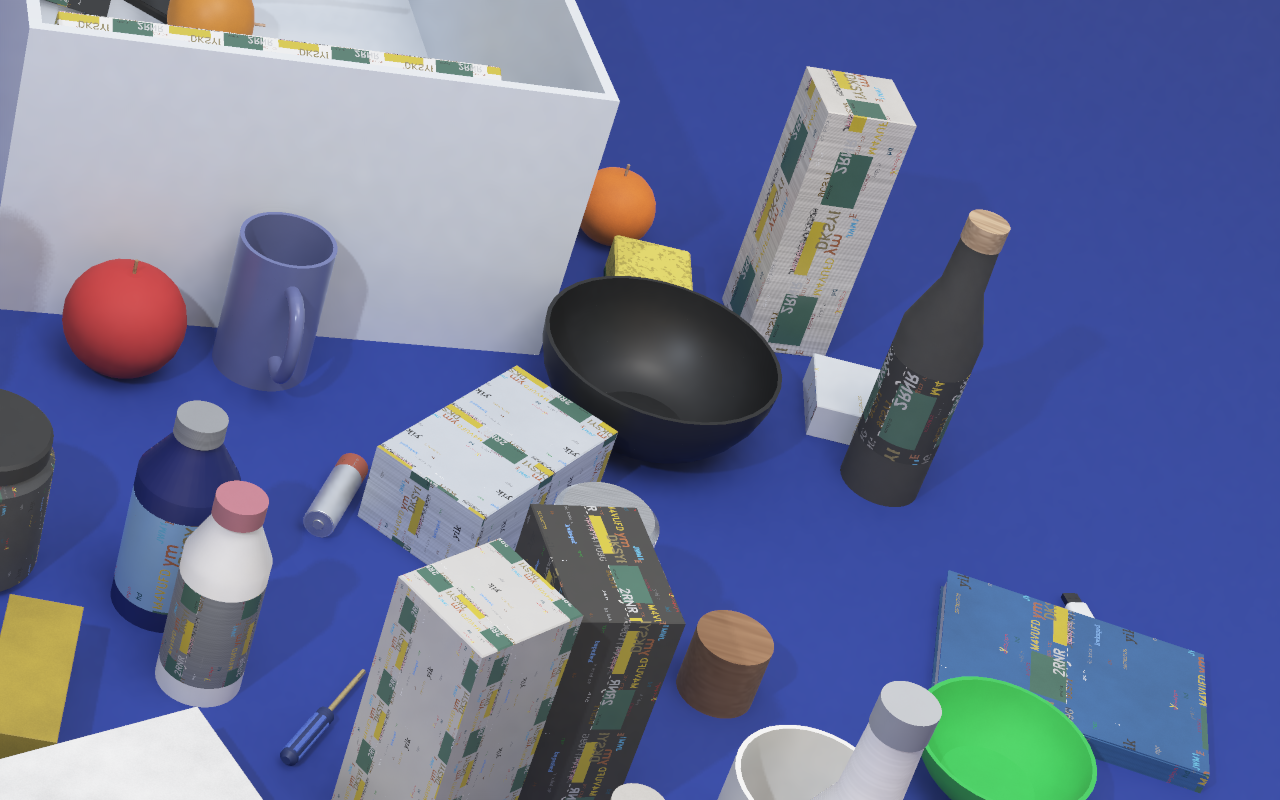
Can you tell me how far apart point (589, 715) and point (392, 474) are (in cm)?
27.9

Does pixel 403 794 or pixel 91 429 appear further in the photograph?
pixel 91 429

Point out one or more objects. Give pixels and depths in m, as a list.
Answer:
- cylinder [724,664]: 1.571 m
- battery [335,495]: 1.633 m

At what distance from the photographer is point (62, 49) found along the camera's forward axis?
1.61 meters

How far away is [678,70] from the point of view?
7.531 ft

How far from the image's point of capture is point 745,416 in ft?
5.74

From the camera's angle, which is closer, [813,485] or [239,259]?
[239,259]

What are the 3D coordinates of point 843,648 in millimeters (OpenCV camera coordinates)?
(136, 166, 1689)

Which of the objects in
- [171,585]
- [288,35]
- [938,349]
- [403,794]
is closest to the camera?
[403,794]

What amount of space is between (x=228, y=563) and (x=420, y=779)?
176mm

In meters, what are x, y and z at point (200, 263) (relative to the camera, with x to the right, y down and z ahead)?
(-0.303, -0.094, 1.742)

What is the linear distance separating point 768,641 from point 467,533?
0.20 m

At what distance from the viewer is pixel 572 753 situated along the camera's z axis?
4.689 ft

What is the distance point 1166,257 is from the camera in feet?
7.45

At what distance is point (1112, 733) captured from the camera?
65.77 inches

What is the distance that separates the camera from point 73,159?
166.7 cm

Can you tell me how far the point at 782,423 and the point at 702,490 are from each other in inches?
4.87

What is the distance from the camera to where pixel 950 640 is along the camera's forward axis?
1702mm
